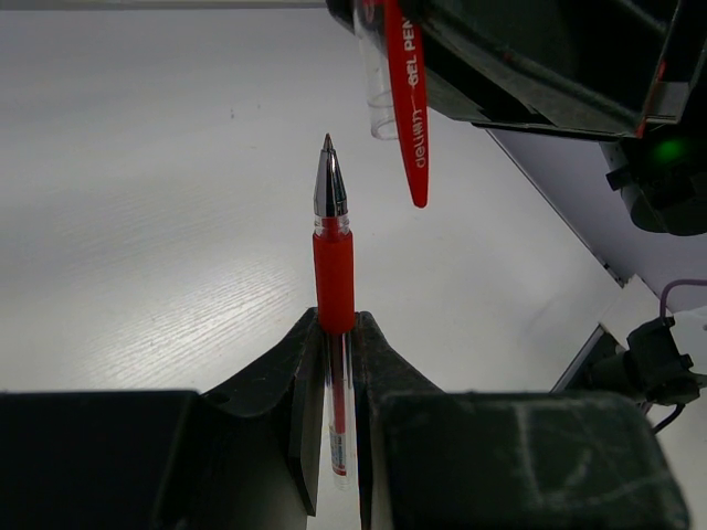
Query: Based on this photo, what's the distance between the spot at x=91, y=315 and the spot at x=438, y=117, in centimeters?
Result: approx 60.5 cm
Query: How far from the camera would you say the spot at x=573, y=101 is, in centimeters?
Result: That's 9.6 cm.
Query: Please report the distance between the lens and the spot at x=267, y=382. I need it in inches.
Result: Around 3.3 in.
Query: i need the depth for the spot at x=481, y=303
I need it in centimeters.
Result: About 56.3 cm.
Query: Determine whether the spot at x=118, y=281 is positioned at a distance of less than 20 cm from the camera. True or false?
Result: false
